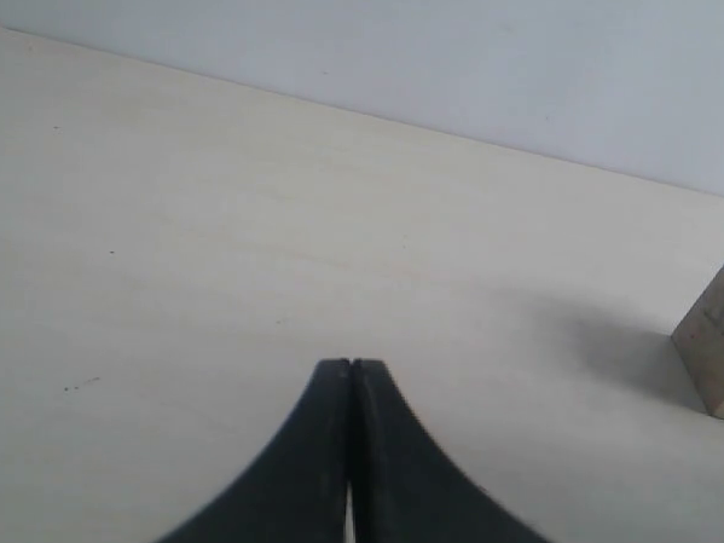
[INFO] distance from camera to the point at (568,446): 0.363 m.
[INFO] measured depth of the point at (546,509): 0.326 m.
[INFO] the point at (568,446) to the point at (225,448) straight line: 0.200 m.
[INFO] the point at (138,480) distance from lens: 0.285 m.
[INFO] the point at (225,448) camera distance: 0.309 m.
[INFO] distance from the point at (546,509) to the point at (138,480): 0.209 m.
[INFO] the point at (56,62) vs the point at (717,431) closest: The point at (717,431).
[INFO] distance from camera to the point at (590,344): 0.444 m.
